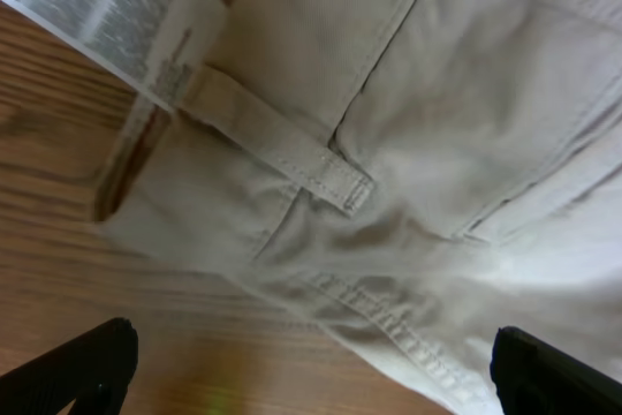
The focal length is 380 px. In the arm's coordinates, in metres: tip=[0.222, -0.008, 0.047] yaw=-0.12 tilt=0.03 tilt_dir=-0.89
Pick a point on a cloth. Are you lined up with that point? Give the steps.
Cloth: pixel (414, 171)
Where the gripper would land: (313, 265)
Error right in the image ≈ 0.028 m
Error up in the image ≈ 0.035 m
Image right, in the arm's axes = (cos(yaw), sin(yaw)) = (cos(-0.12), sin(-0.12)) = (0.993, -0.120)
Image up, in the arm's axes = (-sin(yaw), cos(yaw)) = (0.120, 0.993)
Move = error right × image right + error up × image up = 0.028 × (0.993, -0.120) + 0.035 × (0.120, 0.993) = (0.032, 0.031) m
Target = tip + move = (0.222, -0.008) + (0.032, 0.031) = (0.254, 0.023) m
Length of the move = √(0.032² + 0.031²) = 0.045 m
Lined up (within 0.02 m)? 0.045 ≥ 0.02, so no
